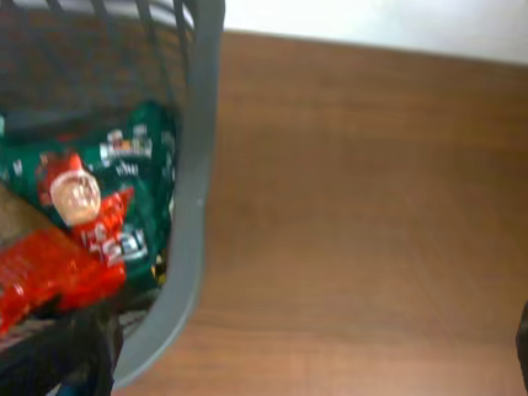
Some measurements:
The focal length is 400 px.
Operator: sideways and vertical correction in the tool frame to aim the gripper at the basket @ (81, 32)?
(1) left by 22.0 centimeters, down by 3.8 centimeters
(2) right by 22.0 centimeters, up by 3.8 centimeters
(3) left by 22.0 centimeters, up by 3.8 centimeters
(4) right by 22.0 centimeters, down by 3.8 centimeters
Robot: 3
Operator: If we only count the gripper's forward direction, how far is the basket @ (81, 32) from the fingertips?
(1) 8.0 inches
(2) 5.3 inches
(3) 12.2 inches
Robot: 3
